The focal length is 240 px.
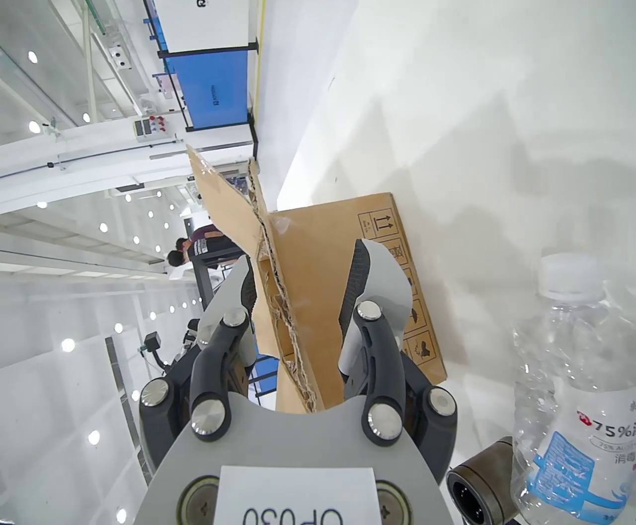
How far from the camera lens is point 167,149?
12.469 feet

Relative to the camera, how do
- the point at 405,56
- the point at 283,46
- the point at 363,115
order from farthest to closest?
the point at 283,46 → the point at 363,115 → the point at 405,56

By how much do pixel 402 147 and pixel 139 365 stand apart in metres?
6.228

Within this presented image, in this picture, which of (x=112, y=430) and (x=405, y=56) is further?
(x=112, y=430)

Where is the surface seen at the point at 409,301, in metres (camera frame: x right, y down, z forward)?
(0.043, 0.017, 0.095)

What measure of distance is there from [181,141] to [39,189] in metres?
2.088

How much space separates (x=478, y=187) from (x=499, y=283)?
0.081 m

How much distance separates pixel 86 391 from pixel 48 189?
3.139 metres

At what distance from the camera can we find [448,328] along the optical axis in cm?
25.3

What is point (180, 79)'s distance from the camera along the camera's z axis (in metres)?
2.919

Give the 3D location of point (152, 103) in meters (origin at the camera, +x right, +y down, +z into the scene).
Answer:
(-2.722, -2.882, 4.236)

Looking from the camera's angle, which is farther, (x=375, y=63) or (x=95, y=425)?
(x=95, y=425)

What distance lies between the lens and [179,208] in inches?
235.63

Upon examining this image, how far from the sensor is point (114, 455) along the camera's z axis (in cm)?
374.9

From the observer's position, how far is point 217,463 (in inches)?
2.07

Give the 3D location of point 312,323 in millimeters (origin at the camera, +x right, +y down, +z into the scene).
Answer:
(9, 60, 223)

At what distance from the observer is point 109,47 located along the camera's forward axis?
135.60 inches

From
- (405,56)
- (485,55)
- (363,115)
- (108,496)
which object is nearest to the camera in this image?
(485,55)

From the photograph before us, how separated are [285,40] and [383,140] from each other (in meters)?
2.532

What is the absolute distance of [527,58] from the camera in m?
0.125

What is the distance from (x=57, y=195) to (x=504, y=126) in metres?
5.003

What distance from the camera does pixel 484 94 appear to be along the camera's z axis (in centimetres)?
15.8

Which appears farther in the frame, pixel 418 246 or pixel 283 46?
pixel 283 46
